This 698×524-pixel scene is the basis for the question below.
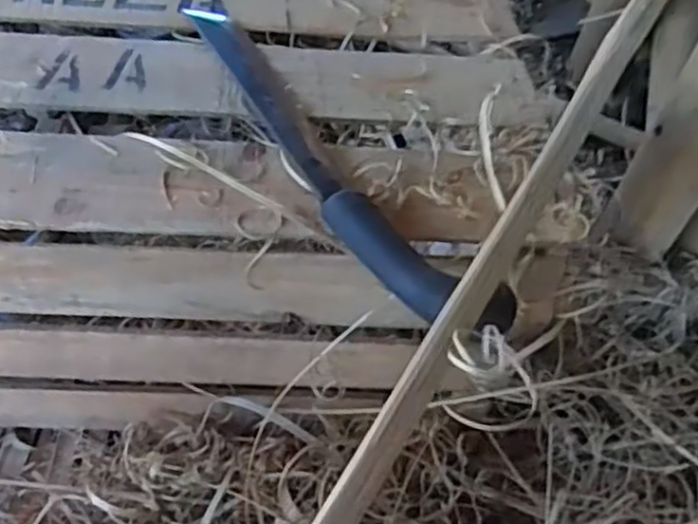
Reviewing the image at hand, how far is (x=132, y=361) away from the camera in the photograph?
24.56 inches

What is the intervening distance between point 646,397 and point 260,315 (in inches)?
15.54

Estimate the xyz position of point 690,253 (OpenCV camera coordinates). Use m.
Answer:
(0.396, -0.011, 0.915)

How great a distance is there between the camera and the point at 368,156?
55.6 cm

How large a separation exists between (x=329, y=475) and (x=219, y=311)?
21.6cm

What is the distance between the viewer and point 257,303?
22.00 inches

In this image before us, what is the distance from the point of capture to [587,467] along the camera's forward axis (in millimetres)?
711

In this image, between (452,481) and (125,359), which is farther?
(452,481)

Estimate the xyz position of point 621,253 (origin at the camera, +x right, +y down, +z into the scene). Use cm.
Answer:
(31.8, -1.1, 90.8)

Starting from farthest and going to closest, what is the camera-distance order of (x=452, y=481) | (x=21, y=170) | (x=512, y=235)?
(x=452, y=481)
(x=21, y=170)
(x=512, y=235)

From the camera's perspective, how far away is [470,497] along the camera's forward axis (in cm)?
68.4

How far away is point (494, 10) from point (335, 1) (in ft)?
0.51

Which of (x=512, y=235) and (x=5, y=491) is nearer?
(x=512, y=235)

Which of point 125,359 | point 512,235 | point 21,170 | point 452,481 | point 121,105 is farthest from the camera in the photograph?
point 452,481

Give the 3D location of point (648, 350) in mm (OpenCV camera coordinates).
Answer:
(298, 89, 784)

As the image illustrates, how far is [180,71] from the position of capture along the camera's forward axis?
1.923 feet

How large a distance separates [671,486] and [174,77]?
59.5 centimetres

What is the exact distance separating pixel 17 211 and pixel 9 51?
182 mm

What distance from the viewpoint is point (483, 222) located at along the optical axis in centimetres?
53.8

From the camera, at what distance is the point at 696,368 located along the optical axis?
80.7 centimetres

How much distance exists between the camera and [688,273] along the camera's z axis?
0.91 metres

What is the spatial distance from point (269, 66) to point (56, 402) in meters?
0.41

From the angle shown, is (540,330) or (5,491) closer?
(540,330)
